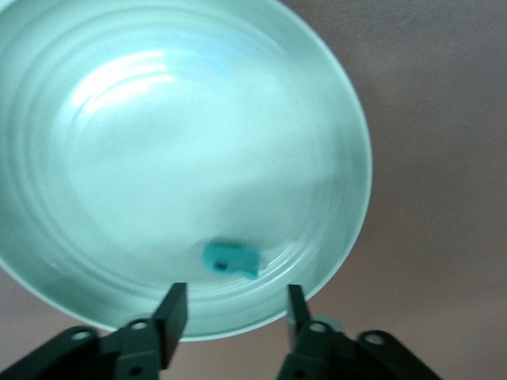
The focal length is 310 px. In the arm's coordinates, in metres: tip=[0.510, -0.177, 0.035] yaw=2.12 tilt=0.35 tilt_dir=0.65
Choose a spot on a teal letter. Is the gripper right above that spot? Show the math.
Teal letter: at (230, 260)
Going straight down, the gripper lands at: (237, 278)
Offset right in the image ≈ -0.003 m
Offset up in the image ≈ 0.012 m
Image right, in the arm's axes = (cos(yaw), sin(yaw)) = (cos(2.12), sin(2.12)) = (-0.522, 0.853)
Image up, in the arm's axes = (-sin(yaw), cos(yaw)) = (-0.853, -0.522)
Move = offset right · image right + offset up · image up = -0.003 · (-0.522, 0.853) + 0.012 · (-0.853, -0.522) = (-0.009, -0.009) m
Goal = tip + move = (0.510, -0.177) + (-0.009, -0.009) = (0.501, -0.186) m
Length of the move = √((-0.009)² + (-0.009)²) = 0.013 m
Lined up (within 0.02 m)? 0.013 < 0.02, so yes
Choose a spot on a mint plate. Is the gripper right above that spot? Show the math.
Mint plate: at (333, 103)
Going straight down, the gripper lands at: (237, 278)
Offset right in the image ≈ 0.049 m
Offset up in the image ≈ 0.103 m
Image right, in the arm's axes = (cos(yaw), sin(yaw)) = (cos(2.12), sin(2.12)) = (-0.522, 0.853)
Image up, in the arm's axes = (-sin(yaw), cos(yaw)) = (-0.853, -0.522)
Move = offset right · image right + offset up · image up = 0.049 · (-0.522, 0.853) + 0.103 · (-0.853, -0.522) = (-0.113, -0.012) m
Goal = tip + move = (0.510, -0.177) + (-0.113, -0.012) = (0.397, -0.189) m
Length of the move = √((-0.113)² + (-0.012)²) = 0.114 m
Lined up (within 0.02 m)? 0.114 ≥ 0.02, so no
